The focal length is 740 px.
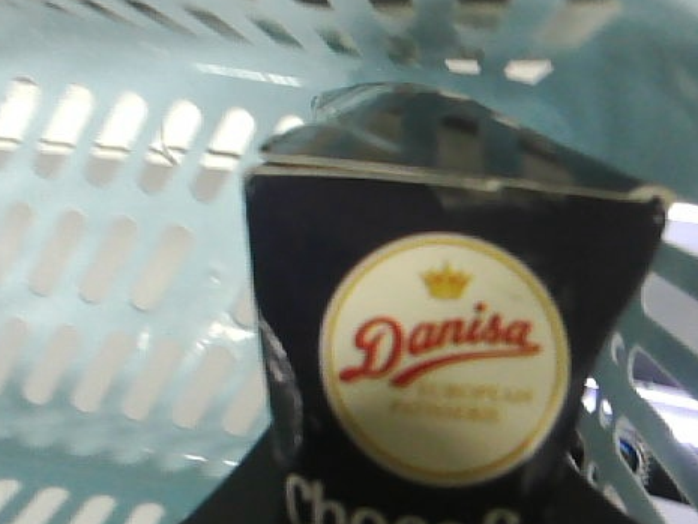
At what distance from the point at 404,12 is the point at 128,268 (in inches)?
5.70

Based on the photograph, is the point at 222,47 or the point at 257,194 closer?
the point at 257,194

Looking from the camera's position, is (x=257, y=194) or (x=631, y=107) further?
(x=631, y=107)

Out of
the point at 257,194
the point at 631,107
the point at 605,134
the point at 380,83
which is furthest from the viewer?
the point at 380,83

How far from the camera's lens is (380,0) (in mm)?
142

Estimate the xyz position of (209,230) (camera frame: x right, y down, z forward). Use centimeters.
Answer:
(-4.6, -1.1, 24.7)

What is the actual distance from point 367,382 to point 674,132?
9.9 cm

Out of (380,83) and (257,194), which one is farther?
(380,83)

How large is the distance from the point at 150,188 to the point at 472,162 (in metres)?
0.191

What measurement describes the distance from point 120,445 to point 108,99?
0.118 meters

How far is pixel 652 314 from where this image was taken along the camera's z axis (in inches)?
6.00

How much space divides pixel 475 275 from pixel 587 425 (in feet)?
0.451

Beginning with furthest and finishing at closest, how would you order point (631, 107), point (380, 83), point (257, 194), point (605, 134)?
point (380, 83) → point (605, 134) → point (631, 107) → point (257, 194)

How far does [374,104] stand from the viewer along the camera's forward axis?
0.102 m

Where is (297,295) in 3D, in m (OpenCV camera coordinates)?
(-0.005, 0.003, 0.075)

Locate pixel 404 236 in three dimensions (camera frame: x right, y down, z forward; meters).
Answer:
(0.006, -0.003, 0.073)

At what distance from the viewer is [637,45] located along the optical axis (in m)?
0.128

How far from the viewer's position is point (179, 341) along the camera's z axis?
25.7 cm

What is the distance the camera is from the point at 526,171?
0.070 meters

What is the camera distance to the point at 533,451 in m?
0.075

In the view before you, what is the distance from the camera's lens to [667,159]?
15.1cm

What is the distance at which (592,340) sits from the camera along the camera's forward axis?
0.070 metres
